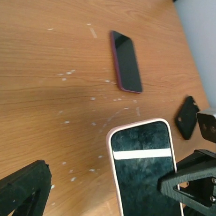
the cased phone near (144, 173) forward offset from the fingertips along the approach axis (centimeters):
8.4
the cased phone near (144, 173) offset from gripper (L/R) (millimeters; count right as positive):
+10
